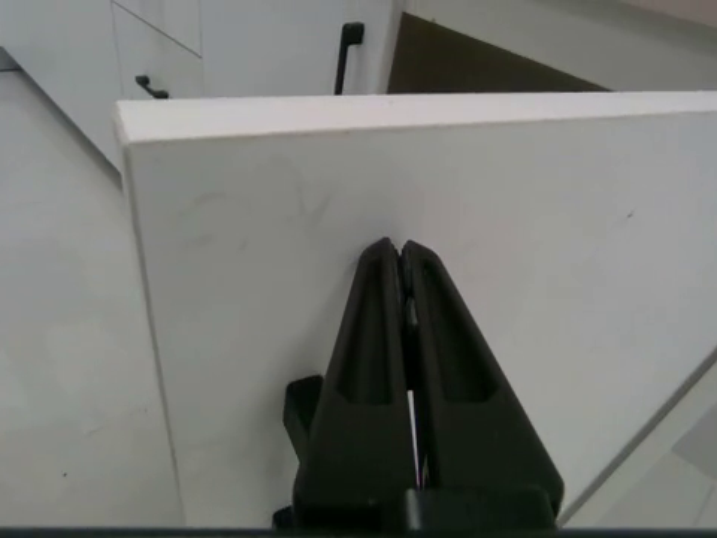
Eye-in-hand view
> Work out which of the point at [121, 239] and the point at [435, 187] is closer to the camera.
point at [435, 187]
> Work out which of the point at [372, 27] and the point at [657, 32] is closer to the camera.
point at [657, 32]
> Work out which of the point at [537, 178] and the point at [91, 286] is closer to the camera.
point at [537, 178]
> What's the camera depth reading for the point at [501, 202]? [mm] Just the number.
126
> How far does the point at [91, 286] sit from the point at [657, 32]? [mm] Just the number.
1067
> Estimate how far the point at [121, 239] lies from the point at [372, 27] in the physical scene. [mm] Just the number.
857
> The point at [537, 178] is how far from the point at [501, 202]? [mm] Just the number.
12
